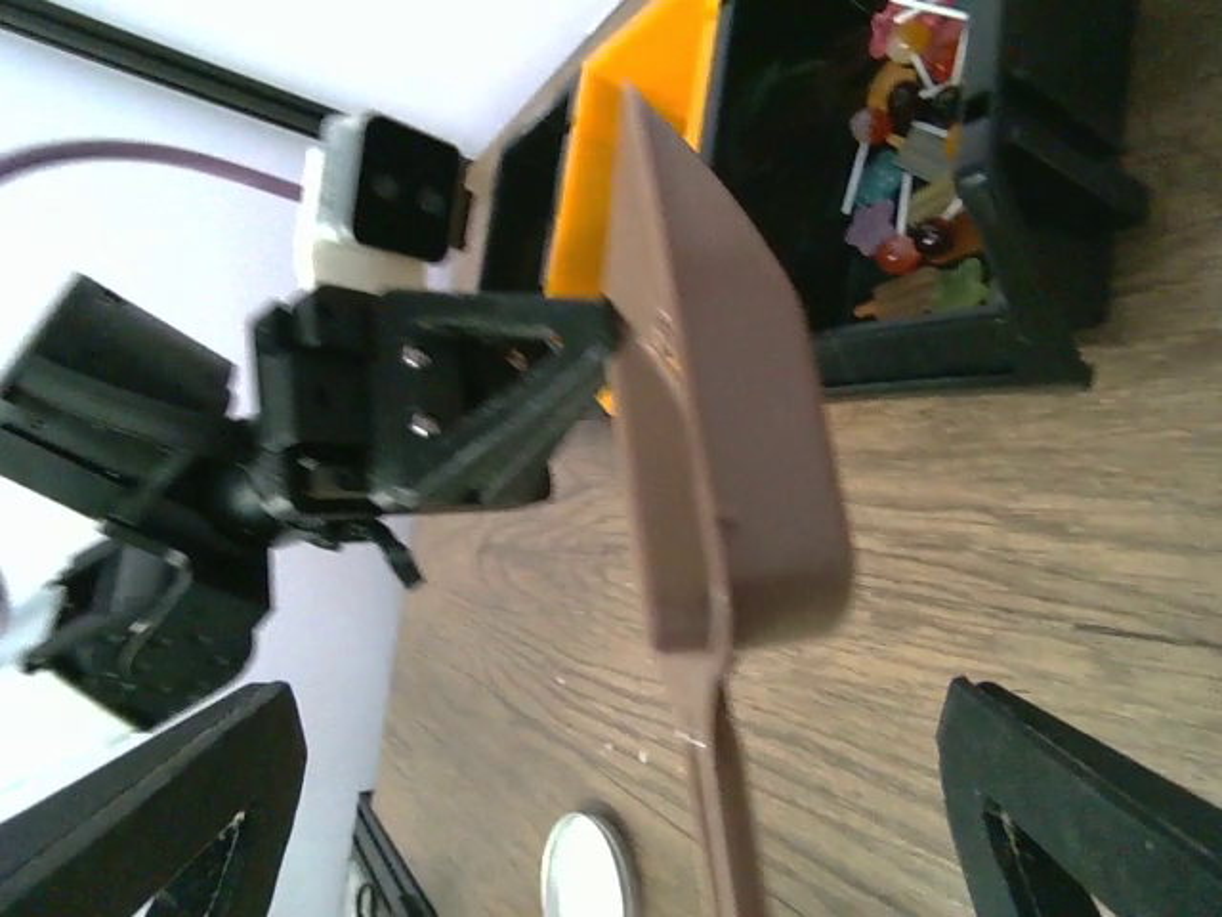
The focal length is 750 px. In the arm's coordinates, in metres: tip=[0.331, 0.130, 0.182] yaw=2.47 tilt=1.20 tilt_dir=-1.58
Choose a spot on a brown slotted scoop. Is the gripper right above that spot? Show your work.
Brown slotted scoop: pixel (745, 554)
Going straight down, the gripper lands at: (1217, 744)
Offset right in the picture ~ 0.012 m (as if seen from straight overhead; perspective puts the point's pixel left of the landing spot)
Offset up in the picture ~ 0.022 m
Picture right, in the arm's axes = (cos(yaw), sin(yaw)) = (cos(2.47), sin(2.47)) = (-0.783, 0.622)
Picture up, in the arm's axes = (-sin(yaw), cos(yaw)) = (-0.622, -0.783)
Move = offset right * picture right + offset up * picture up = 0.012 * (-0.783, 0.622) + 0.022 * (-0.622, -0.783) = (-0.023, -0.010) m
New position = tip + move = (0.331, 0.130) + (-0.023, -0.010) = (0.308, 0.120) m
Length of the move = sqrt((-0.023)**2 + (-0.010)**2) = 0.025 m
Lined up (within 0.02 m)? 0.025 >= 0.02, so no
